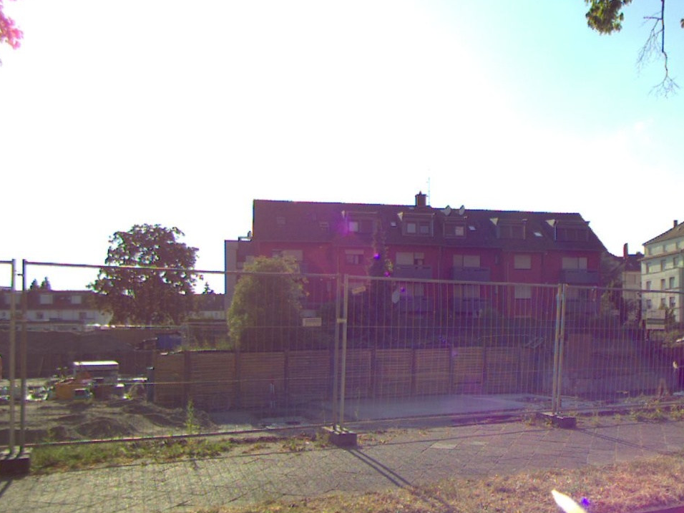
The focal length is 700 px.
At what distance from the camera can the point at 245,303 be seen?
4500 cm

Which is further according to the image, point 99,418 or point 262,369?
point 262,369

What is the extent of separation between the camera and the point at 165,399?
135 feet

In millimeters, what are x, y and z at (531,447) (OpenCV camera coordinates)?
(2142, 2076, 7682)

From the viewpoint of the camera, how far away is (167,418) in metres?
32.5

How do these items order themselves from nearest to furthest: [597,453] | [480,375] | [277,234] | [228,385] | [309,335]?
[597,453]
[228,385]
[309,335]
[480,375]
[277,234]

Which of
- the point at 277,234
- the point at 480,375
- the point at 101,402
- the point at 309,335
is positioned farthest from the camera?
the point at 277,234

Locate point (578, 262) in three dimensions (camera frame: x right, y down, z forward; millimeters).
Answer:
(22942, 480, 66351)

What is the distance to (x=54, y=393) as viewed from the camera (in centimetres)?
4084

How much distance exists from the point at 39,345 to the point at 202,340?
39504 mm

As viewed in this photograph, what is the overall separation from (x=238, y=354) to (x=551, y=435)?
36225 millimetres

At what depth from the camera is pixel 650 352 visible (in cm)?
5784

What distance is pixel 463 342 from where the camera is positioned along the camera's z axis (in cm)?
4967

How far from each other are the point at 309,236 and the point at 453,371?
20.8 metres

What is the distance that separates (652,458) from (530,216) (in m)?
66.6

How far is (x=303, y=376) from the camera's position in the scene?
1764 inches

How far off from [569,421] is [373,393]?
35668 mm

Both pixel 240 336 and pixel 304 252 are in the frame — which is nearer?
pixel 240 336

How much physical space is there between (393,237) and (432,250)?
12.7 ft

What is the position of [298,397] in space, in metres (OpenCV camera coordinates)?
(-2.69, 8.53, 44.52)

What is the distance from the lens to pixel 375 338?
160 feet

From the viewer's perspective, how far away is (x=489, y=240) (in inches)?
2637

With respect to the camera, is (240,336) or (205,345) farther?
(240,336)
